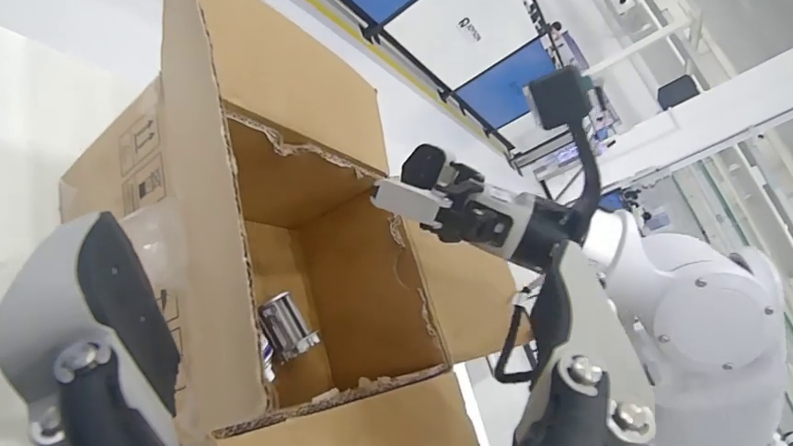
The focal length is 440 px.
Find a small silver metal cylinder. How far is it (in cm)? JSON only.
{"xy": [283, 325], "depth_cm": 46.1}
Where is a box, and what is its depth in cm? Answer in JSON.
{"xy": [255, 131], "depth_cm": 37.8}
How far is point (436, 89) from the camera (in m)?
3.947
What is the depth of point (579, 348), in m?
0.087
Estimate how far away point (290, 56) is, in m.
0.424
